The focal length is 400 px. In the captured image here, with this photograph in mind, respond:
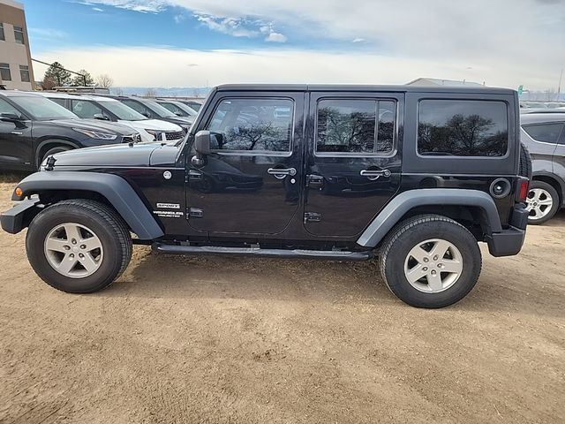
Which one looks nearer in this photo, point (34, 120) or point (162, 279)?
point (162, 279)

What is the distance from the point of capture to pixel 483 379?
2594 millimetres

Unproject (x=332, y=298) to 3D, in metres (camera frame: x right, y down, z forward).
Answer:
(0.45, 0.77, 3.64)

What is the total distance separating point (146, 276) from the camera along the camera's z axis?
3.97m

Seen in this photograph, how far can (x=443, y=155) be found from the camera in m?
3.34

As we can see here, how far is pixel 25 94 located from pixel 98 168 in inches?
250

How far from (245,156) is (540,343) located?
8.83 ft

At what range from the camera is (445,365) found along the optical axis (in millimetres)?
2729

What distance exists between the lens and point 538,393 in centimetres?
247

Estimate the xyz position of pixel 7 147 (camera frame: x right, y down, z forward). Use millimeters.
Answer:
(-5135, -1195, 7555)

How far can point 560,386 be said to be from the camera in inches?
100

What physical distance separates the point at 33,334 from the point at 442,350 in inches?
116

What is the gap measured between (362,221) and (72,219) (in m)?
2.46

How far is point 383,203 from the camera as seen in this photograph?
342 cm

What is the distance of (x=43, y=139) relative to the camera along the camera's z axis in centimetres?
741

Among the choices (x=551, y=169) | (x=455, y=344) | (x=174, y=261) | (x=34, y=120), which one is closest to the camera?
(x=455, y=344)

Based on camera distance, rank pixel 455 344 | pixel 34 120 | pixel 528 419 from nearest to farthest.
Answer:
pixel 528 419 < pixel 455 344 < pixel 34 120

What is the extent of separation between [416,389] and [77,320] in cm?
252

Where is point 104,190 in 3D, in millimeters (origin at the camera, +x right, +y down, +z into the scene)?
(-1498, -182, 3406)

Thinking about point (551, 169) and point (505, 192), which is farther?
point (551, 169)

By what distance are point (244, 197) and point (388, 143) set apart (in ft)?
4.23

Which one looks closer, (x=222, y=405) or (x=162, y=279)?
(x=222, y=405)

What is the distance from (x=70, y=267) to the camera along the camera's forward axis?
11.5 ft
